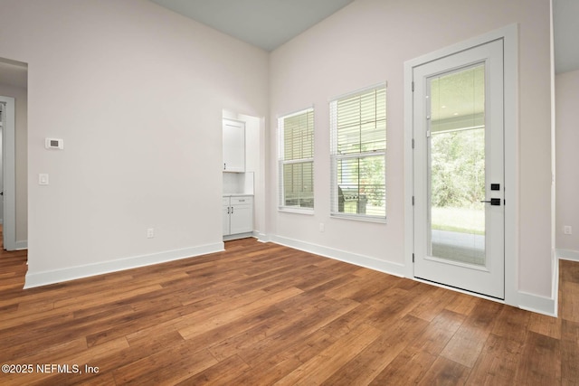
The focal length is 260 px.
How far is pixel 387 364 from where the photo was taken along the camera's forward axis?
5.28 ft

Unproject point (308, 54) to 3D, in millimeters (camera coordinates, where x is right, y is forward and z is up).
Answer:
(303, 4316, 2262)

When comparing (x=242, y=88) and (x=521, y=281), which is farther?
(x=242, y=88)

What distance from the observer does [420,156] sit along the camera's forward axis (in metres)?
2.95

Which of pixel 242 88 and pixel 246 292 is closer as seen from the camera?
pixel 246 292

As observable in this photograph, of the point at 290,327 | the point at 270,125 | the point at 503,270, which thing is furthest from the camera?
the point at 270,125

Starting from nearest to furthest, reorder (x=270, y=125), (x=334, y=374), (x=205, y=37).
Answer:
1. (x=334, y=374)
2. (x=205, y=37)
3. (x=270, y=125)

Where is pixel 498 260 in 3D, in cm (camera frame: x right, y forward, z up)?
(194, 245, -63)

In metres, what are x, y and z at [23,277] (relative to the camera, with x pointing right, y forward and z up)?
(-3.23, 3.20, -1.02)

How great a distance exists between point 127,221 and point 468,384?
382 cm

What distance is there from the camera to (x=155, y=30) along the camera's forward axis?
371 centimetres

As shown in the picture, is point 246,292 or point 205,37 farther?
point 205,37

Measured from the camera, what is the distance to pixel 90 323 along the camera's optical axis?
6.92 feet

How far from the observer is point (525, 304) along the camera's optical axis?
2.31m

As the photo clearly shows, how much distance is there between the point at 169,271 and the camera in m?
3.38

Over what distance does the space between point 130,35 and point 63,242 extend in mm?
2752

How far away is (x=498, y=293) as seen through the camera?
2445mm

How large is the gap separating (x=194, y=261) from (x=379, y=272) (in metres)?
2.56

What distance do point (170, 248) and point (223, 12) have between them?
11.7ft

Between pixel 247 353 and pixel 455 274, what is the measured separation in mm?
2231

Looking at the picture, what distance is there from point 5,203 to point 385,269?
6339mm

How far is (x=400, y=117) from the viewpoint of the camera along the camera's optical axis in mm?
3133

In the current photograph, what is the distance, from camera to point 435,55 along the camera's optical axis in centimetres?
283
